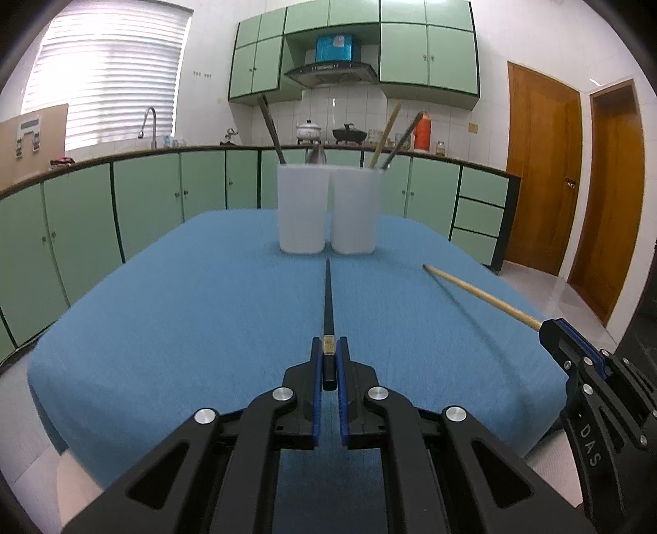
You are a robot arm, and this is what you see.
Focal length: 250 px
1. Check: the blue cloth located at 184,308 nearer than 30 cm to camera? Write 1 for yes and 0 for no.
1
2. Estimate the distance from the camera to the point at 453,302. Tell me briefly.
I'd say 25.2 cm.
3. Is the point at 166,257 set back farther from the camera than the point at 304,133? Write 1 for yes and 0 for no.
0
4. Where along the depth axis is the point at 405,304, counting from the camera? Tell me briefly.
24.5 cm, roughly.
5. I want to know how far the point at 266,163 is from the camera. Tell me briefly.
The depth is 200.9 cm.
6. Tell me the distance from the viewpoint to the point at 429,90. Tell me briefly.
About 141.0 cm from the camera.
